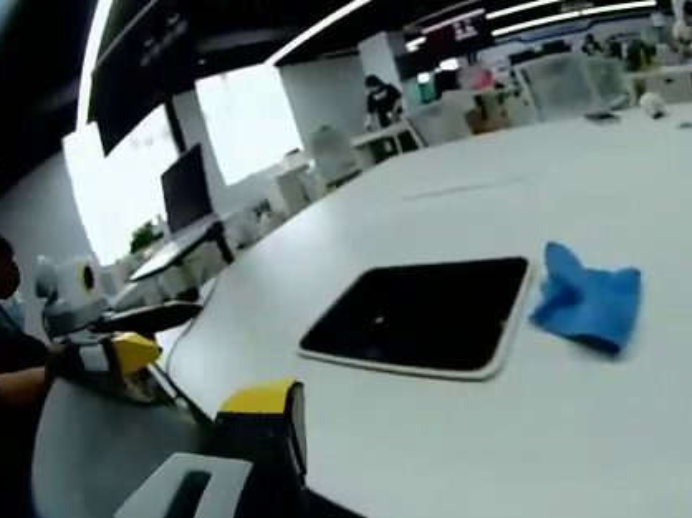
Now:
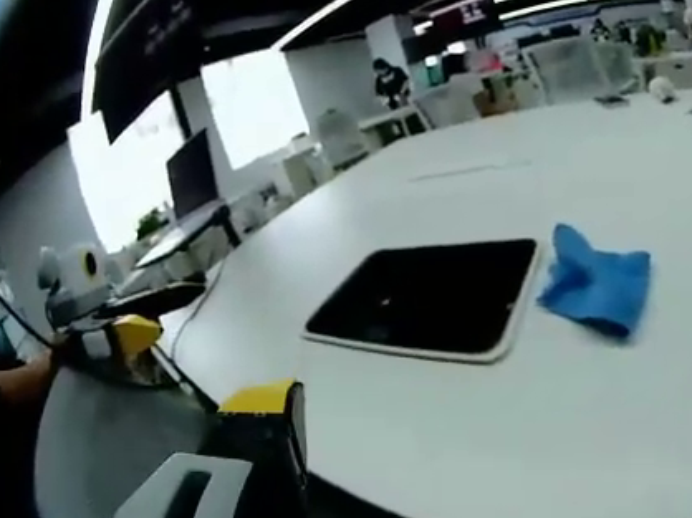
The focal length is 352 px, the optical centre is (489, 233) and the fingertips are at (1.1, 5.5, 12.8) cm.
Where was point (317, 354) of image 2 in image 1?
[311, 372]
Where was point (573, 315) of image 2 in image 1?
[565, 332]
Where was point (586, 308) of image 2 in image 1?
[578, 325]
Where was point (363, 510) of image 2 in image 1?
out of view
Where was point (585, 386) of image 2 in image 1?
[577, 402]
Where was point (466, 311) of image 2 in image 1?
[459, 329]
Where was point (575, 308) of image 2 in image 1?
[566, 326]
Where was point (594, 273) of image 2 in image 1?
[584, 291]
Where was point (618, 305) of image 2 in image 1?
[608, 322]
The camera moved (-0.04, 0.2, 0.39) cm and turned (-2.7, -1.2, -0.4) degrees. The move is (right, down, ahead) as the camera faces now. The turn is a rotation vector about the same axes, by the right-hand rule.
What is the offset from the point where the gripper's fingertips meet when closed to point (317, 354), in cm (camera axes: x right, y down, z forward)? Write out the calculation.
Same point in image 1: (311, 372)
Lens distortion: too large to triangulate
Estimated depth ≈ 29.3 cm
Right of the camera ≈ -16.5 cm
Down from the camera ≈ 11.6 cm
Offset = (right, down, depth) − fingertips = (-16.5, 11.6, 29.3) − (1.1, 5.5, 12.8) = (-17.6, 6.1, 16.5) cm
Between the fingers? no
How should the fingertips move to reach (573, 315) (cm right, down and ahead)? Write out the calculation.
Same point in image 1: (565, 332)
Lens distortion: small
With the camera's turn undone = (565, 332) rotated by (2.7, 1.2, 0.4) degrees = (571, 315)
Shift in x = 571 − 573 = -2 px, too small to triangulate
Estimated depth ≈ 25.2 cm
Right of the camera ≈ 6.3 cm
Down from the camera ≈ 6.1 cm
Offset = (right, down, depth) − fingertips = (6.3, 6.1, 25.2) − (1.1, 5.5, 12.8) = (5.2, 0.6, 12.4) cm
Between the fingers? no
